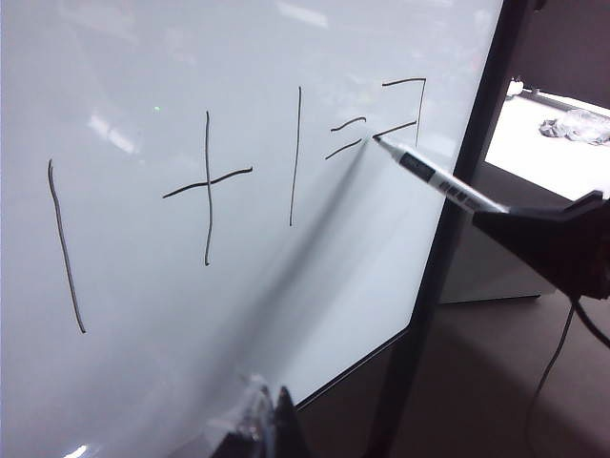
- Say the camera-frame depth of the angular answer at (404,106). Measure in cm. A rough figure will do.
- ~38 cm.
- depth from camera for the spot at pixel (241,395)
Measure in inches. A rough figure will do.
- ~16 in.
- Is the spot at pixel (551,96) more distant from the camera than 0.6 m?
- Yes.
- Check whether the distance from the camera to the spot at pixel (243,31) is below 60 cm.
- Yes.
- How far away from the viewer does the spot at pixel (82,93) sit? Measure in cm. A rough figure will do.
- ~20 cm.
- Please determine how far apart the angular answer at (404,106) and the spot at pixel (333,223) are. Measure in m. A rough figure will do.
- ~0.12 m.
